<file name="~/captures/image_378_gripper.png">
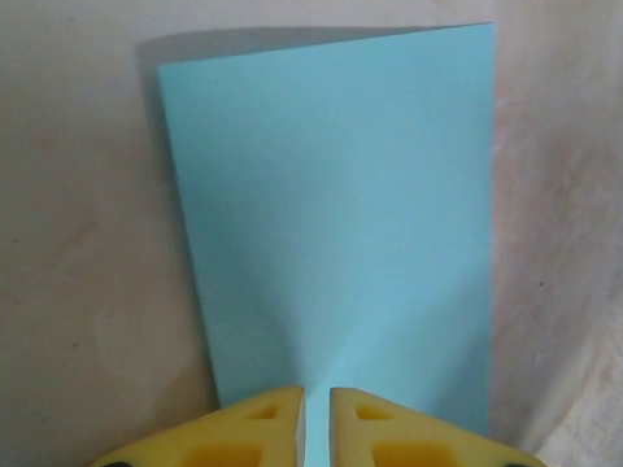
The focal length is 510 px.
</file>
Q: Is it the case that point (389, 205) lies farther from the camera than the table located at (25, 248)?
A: Yes
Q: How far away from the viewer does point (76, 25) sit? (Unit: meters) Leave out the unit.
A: 0.062
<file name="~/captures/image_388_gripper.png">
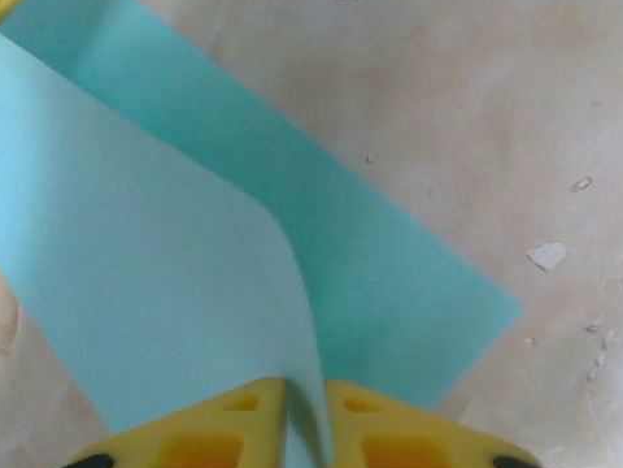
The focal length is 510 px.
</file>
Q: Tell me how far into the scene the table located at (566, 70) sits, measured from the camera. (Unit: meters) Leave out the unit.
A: 0.108
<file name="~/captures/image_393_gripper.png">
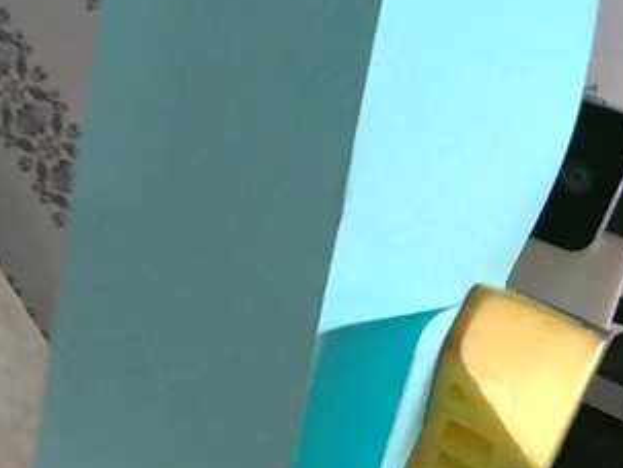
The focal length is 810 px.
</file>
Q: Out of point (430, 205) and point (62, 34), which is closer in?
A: point (430, 205)
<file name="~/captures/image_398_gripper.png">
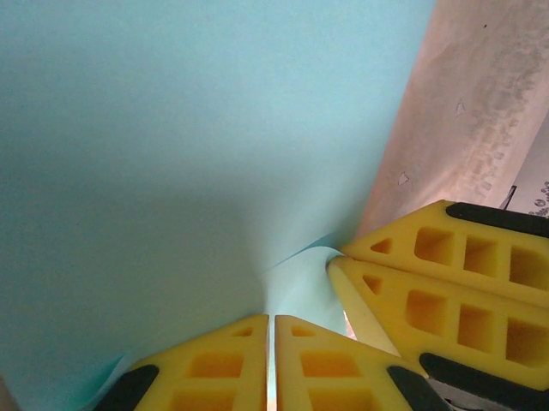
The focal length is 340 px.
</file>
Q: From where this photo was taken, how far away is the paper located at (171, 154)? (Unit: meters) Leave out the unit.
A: 0.053
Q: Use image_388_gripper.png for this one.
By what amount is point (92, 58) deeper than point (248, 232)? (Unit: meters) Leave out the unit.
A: 0.027
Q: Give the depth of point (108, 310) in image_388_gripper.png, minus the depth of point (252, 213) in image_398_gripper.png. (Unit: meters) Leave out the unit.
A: 0.083
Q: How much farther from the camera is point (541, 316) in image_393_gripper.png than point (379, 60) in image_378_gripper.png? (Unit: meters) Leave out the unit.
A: 0.056
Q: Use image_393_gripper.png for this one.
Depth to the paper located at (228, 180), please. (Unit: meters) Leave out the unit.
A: 0.112
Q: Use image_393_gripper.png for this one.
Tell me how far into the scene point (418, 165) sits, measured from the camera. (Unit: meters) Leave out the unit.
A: 0.122
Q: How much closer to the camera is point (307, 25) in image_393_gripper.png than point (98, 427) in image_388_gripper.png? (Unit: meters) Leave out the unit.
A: 0.059
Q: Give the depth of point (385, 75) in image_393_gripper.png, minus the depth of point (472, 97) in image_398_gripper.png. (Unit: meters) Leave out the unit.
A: -0.054
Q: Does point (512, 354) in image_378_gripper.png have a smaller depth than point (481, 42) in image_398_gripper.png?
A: No
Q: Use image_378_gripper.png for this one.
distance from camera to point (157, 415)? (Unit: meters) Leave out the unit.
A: 0.082
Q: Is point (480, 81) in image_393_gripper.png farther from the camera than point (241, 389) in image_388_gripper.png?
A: Yes
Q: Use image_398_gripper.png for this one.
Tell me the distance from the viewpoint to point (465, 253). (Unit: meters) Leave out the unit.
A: 0.102
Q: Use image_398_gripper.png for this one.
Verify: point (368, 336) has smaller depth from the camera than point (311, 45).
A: No
